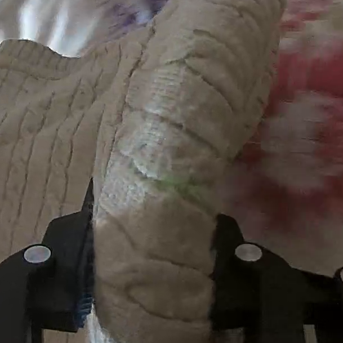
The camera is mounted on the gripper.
Tell me if point x=139, y=283 is nearer to the camera than 10cm. Write 1 for yes and 0 for no.

1

Give the depth of point x=210, y=136 relative to the camera. Answer in a sentence.

From the viewpoint of this photo, point x=210, y=136 is 8.9cm away.

From the camera, how far is point x=295, y=20? Answer in a sentence.

Measured from the camera, point x=295, y=20 is 19.4cm away.

